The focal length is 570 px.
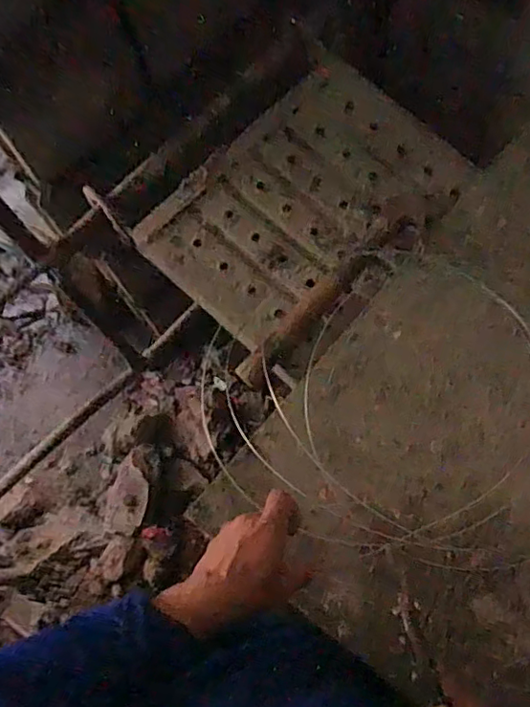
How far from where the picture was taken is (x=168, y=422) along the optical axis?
1.533 meters

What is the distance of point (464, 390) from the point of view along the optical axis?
66.3 cm

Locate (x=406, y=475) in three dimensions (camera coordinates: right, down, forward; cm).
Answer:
(16.3, 14.2, 63.1)

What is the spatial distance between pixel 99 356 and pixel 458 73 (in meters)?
1.236

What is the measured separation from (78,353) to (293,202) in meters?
1.104

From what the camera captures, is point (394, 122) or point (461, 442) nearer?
point (461, 442)

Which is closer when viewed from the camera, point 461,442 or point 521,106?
point 461,442

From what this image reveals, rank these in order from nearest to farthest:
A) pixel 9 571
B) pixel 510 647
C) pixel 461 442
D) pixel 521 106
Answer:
pixel 510 647 < pixel 461 442 < pixel 521 106 < pixel 9 571

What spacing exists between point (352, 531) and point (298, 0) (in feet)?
2.396

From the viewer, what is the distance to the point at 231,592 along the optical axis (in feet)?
1.442

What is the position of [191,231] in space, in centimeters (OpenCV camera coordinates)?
(-9.1, -15.5, 82.3)

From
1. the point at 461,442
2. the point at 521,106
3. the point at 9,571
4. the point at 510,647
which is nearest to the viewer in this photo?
the point at 510,647

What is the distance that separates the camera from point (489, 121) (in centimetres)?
82.4

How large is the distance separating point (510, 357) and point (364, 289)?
0.657 feet

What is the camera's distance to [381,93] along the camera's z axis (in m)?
0.876

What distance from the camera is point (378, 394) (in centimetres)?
67.1

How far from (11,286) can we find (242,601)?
1568mm

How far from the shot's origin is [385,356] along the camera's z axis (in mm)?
688

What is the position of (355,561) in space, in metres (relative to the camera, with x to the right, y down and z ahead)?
(0.099, 0.230, 0.594)

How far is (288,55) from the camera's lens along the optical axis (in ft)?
2.942

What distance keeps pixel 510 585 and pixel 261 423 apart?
13.32 inches

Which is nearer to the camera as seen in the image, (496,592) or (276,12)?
(496,592)

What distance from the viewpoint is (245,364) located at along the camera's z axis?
723 millimetres
